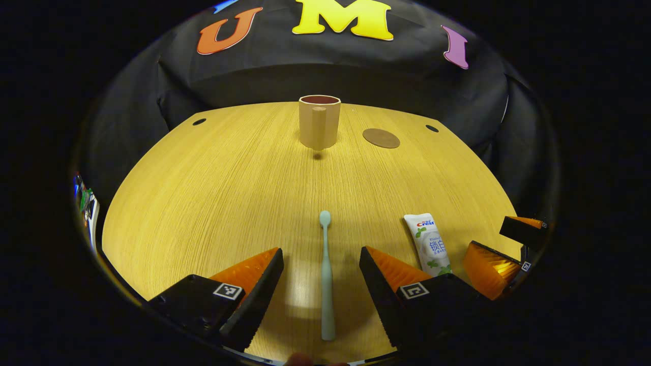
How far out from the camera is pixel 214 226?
0.530 feet

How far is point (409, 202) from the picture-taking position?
0.207 metres

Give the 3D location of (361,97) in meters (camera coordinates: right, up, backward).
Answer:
(0.131, 0.357, -0.485)

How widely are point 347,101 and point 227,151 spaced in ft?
1.451

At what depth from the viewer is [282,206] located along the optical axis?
0.192 metres

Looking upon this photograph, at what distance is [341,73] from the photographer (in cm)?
41.1

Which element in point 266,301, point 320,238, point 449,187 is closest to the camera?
point 266,301

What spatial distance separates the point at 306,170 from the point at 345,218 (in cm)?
10.3

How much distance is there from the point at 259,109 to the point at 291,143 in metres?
0.275

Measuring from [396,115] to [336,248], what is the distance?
0.525 m

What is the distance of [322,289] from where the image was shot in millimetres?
126

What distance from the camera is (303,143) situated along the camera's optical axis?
11.34 inches

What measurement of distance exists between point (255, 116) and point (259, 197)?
327 mm

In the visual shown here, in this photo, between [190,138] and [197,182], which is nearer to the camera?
[197,182]

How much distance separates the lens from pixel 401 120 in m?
0.437

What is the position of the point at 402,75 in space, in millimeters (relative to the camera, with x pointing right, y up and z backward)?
(273, 446, -395)

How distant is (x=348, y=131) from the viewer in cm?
34.3

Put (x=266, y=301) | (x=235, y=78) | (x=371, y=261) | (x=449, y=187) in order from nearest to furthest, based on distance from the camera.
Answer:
(x=266, y=301) < (x=371, y=261) < (x=449, y=187) < (x=235, y=78)

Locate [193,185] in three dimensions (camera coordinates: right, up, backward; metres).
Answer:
(-0.215, 0.003, -0.201)

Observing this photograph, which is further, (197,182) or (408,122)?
(408,122)

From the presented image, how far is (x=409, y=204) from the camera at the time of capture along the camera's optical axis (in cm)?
20.4

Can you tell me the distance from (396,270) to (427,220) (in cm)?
10.9

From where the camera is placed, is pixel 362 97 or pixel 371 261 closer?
pixel 371 261
